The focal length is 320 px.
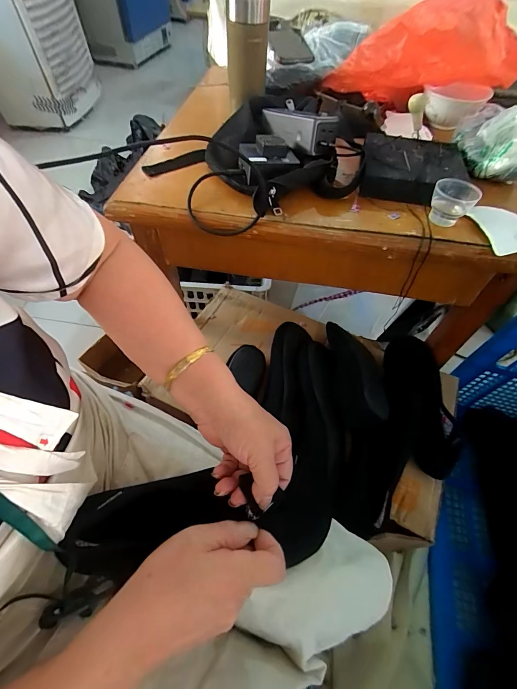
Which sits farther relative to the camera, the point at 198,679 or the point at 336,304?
the point at 336,304

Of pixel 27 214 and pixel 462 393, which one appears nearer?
pixel 27 214

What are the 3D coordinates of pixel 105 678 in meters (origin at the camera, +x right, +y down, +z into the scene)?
(-0.098, 0.214, 0.203)

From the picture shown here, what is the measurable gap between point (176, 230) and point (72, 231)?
0.23 metres

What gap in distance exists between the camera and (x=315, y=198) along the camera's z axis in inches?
18.17

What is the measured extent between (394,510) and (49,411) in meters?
0.52

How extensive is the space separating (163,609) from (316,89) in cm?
82.6

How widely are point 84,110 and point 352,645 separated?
2488 millimetres

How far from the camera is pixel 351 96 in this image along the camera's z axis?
2.082ft

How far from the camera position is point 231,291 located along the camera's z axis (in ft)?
2.46

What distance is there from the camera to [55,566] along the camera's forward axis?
0.29m

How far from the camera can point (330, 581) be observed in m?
0.30

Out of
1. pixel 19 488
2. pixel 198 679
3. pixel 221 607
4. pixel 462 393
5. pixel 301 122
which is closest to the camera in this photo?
pixel 19 488

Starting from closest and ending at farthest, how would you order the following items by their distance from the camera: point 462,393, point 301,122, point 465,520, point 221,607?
point 221,607
point 301,122
point 465,520
point 462,393

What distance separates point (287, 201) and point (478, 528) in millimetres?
822

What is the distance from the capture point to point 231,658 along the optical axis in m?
0.30

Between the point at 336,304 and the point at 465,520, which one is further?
the point at 336,304

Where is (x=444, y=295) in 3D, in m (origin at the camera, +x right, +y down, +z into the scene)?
(0.294, -0.077, 0.501)

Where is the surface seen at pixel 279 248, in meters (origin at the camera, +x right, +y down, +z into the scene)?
(0.030, -0.138, 0.456)

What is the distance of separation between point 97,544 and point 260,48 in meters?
0.72

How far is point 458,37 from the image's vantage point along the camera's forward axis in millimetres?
511

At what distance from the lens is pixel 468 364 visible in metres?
0.72

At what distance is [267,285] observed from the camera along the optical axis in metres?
0.78
